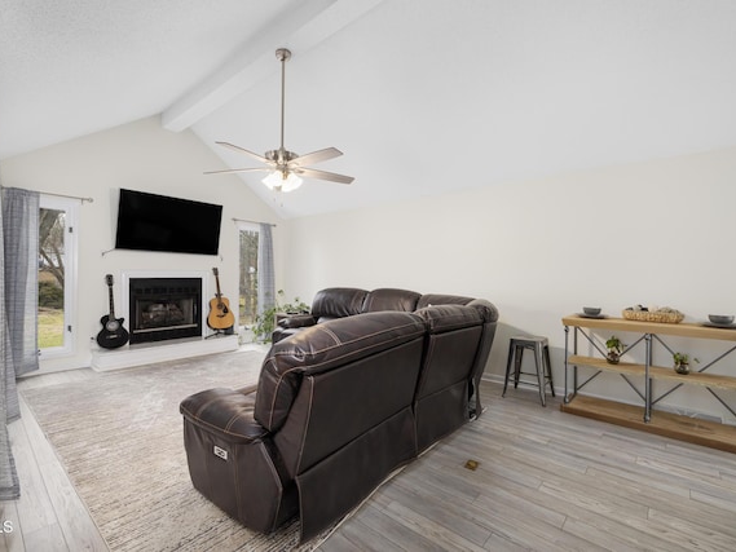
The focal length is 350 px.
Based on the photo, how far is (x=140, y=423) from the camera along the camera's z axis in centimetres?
288

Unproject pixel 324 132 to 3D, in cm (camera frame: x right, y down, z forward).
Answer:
(-57, -183, 442)

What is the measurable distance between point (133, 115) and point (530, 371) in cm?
585

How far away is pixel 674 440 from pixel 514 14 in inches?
137

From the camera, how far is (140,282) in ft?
16.3

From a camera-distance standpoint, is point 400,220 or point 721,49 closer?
point 721,49

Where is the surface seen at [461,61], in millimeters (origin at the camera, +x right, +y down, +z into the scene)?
(791, -1836, 3005)

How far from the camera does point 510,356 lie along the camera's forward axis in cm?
377

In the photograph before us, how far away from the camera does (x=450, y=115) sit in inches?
142

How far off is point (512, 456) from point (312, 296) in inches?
180

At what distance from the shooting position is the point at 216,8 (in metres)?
2.50

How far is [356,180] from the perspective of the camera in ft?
16.7

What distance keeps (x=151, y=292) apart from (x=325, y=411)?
15.4 ft

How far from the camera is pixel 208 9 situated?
2.48 metres

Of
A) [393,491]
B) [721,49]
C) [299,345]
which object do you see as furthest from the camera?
[721,49]

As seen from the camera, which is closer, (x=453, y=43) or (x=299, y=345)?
(x=299, y=345)

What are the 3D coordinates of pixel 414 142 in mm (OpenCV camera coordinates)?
(541, -1566, 4115)

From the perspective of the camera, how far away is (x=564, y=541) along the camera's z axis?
1696mm

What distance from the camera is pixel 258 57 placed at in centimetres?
314

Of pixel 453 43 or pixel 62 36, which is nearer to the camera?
pixel 62 36

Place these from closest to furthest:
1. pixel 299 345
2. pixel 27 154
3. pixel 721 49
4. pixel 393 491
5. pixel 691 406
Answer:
1. pixel 299 345
2. pixel 393 491
3. pixel 721 49
4. pixel 691 406
5. pixel 27 154

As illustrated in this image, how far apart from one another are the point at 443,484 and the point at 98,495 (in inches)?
78.2

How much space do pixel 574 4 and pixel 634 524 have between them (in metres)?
3.14
